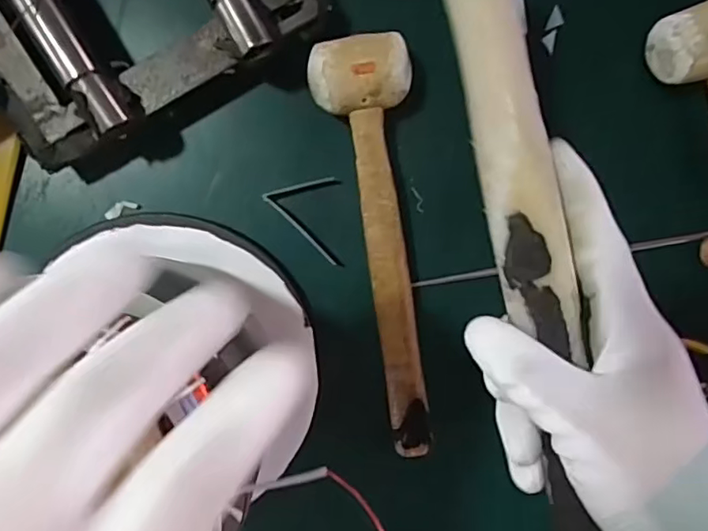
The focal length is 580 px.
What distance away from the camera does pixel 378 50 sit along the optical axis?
33.8 centimetres

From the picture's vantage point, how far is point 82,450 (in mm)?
116

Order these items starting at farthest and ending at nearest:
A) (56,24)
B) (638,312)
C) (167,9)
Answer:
1. (167,9)
2. (56,24)
3. (638,312)

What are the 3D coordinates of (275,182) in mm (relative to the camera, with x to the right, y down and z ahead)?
(-52, -55, 386)

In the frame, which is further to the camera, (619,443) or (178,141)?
(178,141)

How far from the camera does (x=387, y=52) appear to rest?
0.34m

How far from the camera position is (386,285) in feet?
1.20

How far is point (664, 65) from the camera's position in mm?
362

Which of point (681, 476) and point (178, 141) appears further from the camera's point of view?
point (178, 141)

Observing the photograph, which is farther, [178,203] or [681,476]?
[178,203]

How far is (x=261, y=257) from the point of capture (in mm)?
379

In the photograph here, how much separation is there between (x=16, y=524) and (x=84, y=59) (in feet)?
0.94

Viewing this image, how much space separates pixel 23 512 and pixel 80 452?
0.045 ft

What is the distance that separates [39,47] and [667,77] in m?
0.37

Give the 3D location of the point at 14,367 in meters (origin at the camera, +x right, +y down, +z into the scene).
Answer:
(-0.072, 0.022, 0.123)

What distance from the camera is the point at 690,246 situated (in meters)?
0.40

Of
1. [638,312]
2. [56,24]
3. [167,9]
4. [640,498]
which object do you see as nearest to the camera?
[640,498]

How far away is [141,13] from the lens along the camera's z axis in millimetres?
372

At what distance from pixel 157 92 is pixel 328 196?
121 mm

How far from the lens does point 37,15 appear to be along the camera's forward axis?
0.32 m

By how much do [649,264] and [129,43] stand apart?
0.38 metres

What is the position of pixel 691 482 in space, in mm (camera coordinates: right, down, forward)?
(117, 75, 199)

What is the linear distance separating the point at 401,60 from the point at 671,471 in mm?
252
